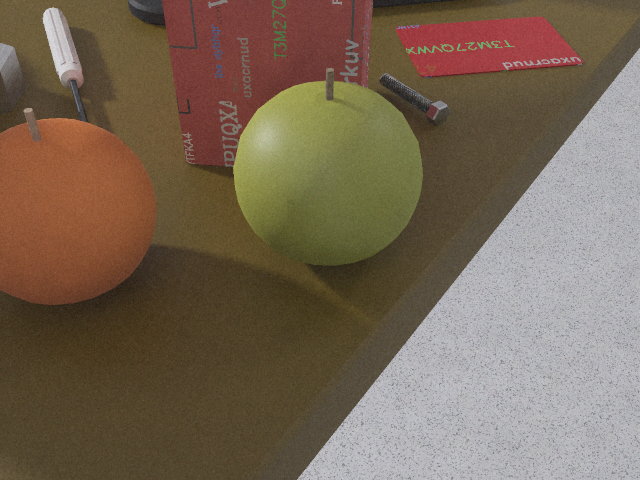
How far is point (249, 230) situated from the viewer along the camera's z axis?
269mm

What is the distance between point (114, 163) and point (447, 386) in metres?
1.033

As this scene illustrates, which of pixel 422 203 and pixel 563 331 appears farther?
pixel 563 331

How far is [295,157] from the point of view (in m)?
0.216

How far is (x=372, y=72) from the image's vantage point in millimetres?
356

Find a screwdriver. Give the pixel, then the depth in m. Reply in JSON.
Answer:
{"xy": [65, 56], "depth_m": 0.343}

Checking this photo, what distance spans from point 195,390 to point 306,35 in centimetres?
12.8

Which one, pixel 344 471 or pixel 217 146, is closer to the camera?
pixel 217 146

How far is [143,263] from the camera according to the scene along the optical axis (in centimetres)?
25.5

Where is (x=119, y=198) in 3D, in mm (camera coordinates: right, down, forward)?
(-60, -12, 215)

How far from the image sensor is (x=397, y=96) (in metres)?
0.339

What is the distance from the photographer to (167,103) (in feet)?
1.094

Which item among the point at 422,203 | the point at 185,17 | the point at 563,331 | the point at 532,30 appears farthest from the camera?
the point at 563,331

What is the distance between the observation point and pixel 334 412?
0.750ft

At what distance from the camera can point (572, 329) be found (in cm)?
127.0

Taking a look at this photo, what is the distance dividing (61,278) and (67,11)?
0.809 feet

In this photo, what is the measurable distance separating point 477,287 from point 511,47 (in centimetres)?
100.8

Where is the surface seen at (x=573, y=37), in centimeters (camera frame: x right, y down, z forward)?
(13.6, -10.9, 38.5)
